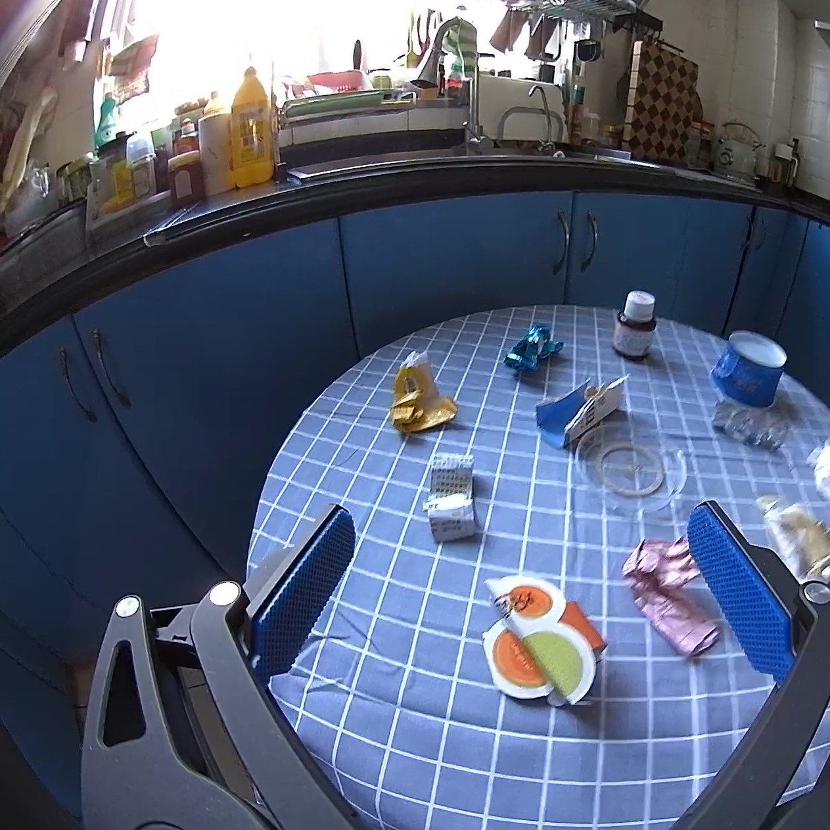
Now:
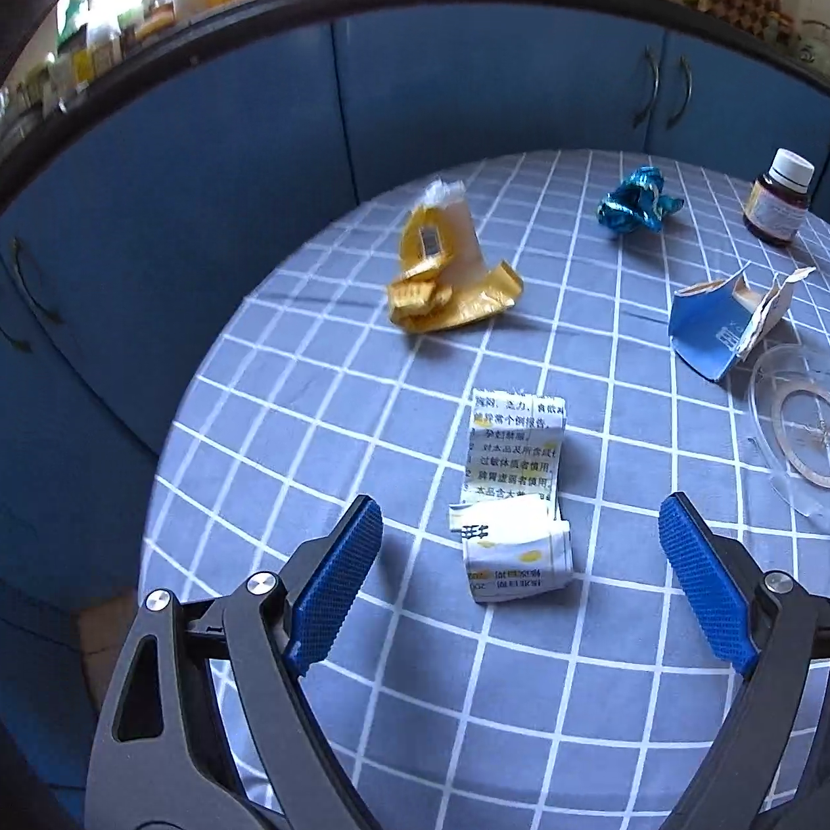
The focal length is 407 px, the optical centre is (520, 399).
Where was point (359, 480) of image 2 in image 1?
[380, 498]
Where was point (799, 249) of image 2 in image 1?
[655, 358]
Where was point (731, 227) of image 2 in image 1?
[601, 353]
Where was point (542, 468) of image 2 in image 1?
[464, 486]
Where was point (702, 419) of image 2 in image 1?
[552, 466]
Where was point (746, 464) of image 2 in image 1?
[575, 486]
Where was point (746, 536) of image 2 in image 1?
[571, 518]
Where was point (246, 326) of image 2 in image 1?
[307, 427]
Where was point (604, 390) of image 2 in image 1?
[498, 456]
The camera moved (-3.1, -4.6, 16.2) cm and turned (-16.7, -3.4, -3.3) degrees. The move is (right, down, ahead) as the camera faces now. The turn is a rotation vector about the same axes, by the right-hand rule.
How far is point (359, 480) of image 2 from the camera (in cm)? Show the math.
Same point in image 1: (380, 498)
Lens distortion: too large to triangulate
Estimated depth ≈ 13.0 cm
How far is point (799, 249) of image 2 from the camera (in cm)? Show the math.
Same point in image 1: (655, 358)
Lens distortion: too large to triangulate
Estimated depth ≈ 24.8 cm
